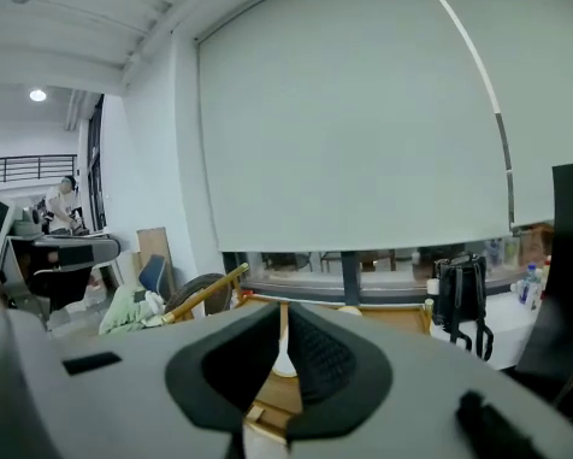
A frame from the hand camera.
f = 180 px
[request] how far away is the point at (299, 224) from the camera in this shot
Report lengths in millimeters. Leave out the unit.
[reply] 987
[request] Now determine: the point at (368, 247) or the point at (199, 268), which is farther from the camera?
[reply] point at (199, 268)
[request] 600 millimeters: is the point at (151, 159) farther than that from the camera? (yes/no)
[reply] yes
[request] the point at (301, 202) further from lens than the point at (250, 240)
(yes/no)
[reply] no
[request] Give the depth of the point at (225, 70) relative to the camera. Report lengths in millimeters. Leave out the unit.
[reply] 979
